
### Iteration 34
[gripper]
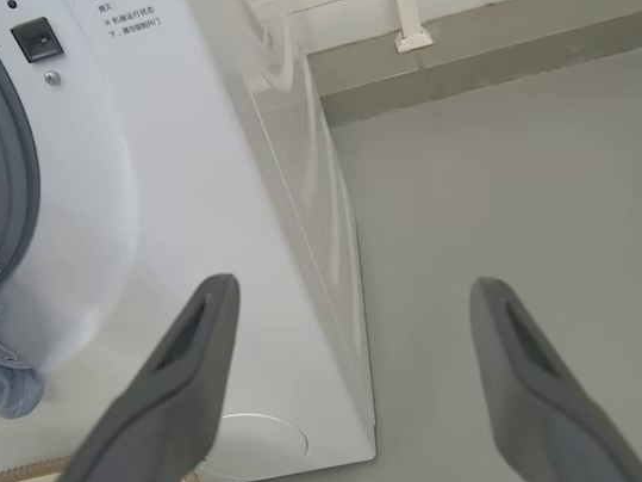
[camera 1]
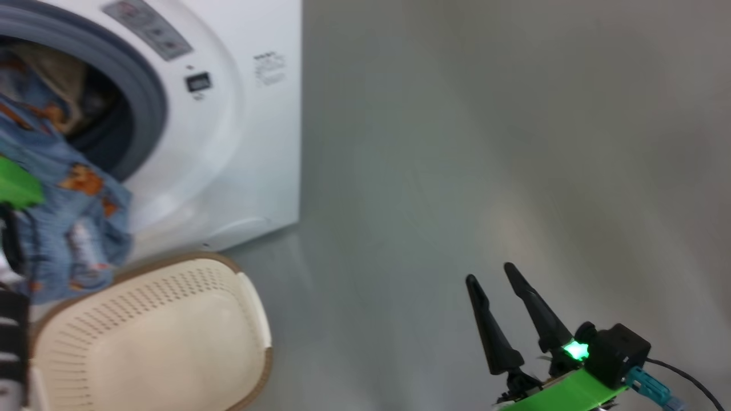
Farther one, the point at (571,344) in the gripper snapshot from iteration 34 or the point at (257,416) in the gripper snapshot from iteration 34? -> The point at (571,344) in the gripper snapshot from iteration 34.
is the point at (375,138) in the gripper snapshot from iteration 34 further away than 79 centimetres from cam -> Yes.

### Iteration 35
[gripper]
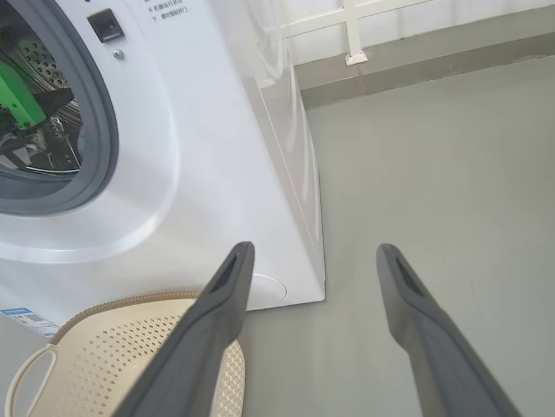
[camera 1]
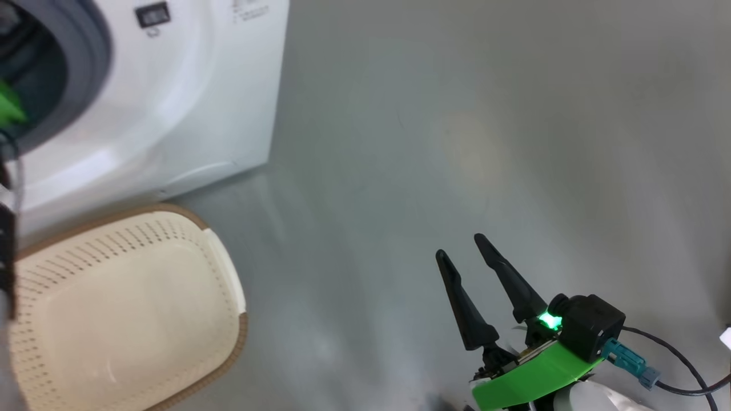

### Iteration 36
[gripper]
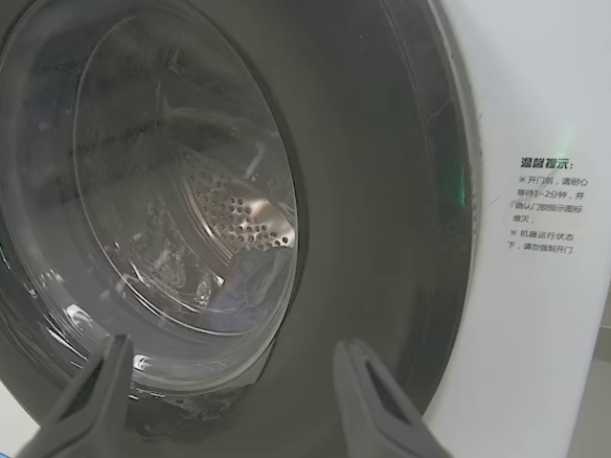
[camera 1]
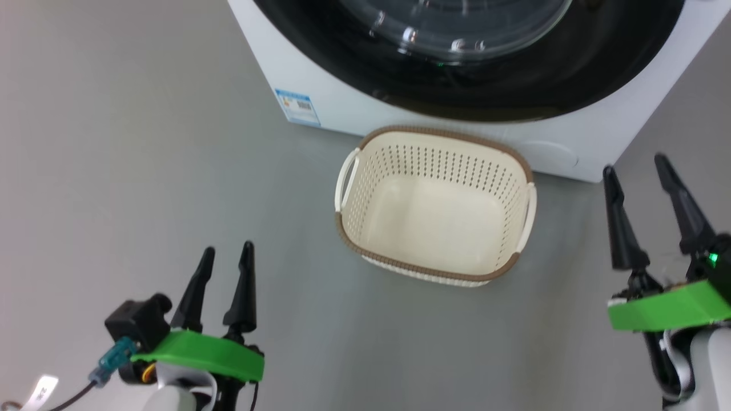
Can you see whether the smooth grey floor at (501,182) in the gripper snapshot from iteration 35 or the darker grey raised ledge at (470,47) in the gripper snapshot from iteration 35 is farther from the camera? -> The darker grey raised ledge.
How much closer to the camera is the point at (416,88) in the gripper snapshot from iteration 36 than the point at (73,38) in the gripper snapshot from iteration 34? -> 9.0 centimetres.
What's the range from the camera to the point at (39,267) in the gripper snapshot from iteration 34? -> About 42.6 centimetres.
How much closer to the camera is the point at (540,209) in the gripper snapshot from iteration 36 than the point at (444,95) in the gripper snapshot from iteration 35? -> 57.9 centimetres.
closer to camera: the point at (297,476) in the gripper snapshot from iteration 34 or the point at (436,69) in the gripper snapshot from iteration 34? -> The point at (297,476) in the gripper snapshot from iteration 34.
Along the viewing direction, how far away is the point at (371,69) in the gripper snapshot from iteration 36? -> About 23.4 centimetres.
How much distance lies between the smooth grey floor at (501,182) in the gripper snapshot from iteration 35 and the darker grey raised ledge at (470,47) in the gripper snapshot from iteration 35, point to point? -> About 55.2 centimetres.
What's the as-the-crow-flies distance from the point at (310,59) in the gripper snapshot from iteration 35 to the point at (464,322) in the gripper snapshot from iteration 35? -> About 88.9 centimetres.
